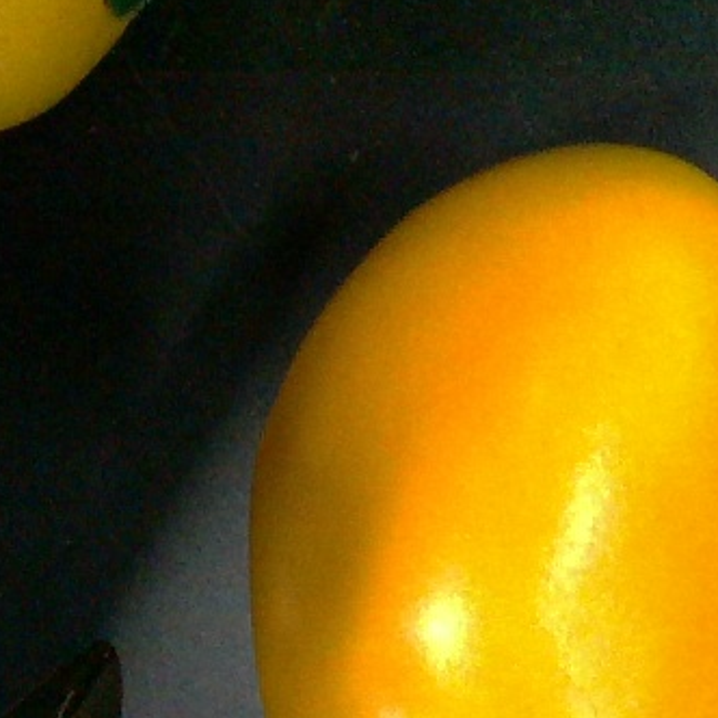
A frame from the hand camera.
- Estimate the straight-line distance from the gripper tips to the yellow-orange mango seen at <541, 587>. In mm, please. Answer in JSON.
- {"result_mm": 30}
